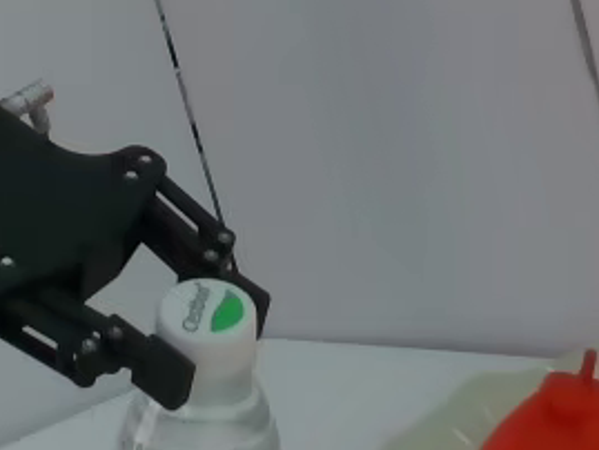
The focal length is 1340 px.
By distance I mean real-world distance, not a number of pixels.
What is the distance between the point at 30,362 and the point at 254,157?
9.06 inches

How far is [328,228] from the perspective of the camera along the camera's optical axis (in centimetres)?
99.0

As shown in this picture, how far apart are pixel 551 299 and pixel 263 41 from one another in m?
0.283

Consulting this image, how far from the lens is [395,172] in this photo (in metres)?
0.914

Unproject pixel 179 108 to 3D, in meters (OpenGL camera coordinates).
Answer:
(-0.095, 0.093, -1.064)

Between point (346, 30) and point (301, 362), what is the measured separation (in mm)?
248

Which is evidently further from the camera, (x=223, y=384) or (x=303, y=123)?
(x=303, y=123)

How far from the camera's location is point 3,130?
0.450 m

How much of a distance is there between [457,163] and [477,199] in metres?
0.026

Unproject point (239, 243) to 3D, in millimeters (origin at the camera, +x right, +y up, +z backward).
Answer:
(-48, -15, -1082)

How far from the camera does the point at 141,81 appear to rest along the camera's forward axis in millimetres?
1045

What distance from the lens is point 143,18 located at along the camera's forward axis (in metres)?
1.045

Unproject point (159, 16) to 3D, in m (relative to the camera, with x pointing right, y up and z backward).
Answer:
(-0.110, 0.164, -1.051)

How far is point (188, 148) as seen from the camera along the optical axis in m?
1.070

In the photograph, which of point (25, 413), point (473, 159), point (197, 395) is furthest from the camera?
point (25, 413)

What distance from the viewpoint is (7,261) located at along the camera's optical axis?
424mm

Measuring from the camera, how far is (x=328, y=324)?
3.375ft

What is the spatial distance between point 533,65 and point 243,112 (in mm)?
287

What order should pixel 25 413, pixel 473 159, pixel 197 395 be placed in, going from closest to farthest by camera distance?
pixel 197 395 < pixel 473 159 < pixel 25 413

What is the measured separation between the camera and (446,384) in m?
0.850

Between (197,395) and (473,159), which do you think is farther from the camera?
(473,159)

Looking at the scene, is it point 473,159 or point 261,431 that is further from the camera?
point 473,159

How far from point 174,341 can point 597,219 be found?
0.413 m
